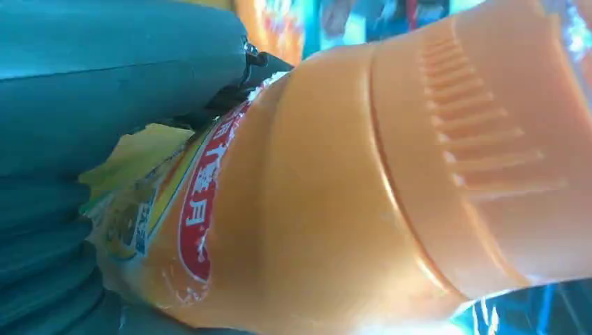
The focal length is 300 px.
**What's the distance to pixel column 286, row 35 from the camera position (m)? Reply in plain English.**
Pixel column 286, row 35 is at a depth of 0.492 m.

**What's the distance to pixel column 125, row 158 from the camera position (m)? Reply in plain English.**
Pixel column 125, row 158 is at a depth of 0.318 m.

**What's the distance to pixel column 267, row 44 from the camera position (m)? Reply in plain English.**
Pixel column 267, row 44 is at a depth of 0.437 m.

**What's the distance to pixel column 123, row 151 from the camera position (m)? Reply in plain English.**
Pixel column 123, row 151 is at a depth of 0.316 m.

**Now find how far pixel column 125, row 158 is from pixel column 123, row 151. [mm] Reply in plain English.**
Pixel column 123, row 151 and pixel column 125, row 158 sit about 8 mm from each other.

